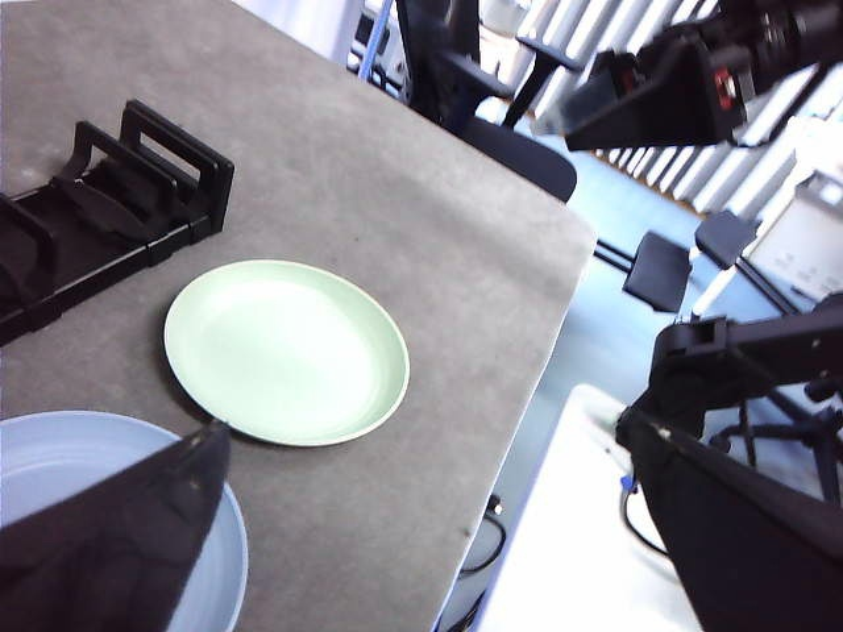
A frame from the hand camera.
What distance along the pointing axis separates the jaws from the blue plate near <79, 461>, in inches? Leave out the unit.
8.3

how to center the jaws on the blue plate near <79, 461>? left or right, up or down, how much
[inches]
8.8 to the left, 5.8 down

From the fingertips, how far forward (along the gripper axis) is the green plate near <286, 350>, in inches? Leave out the unit.
14.1

Which way to the green plate near <286, 350> from the tool tip, left or right?
left

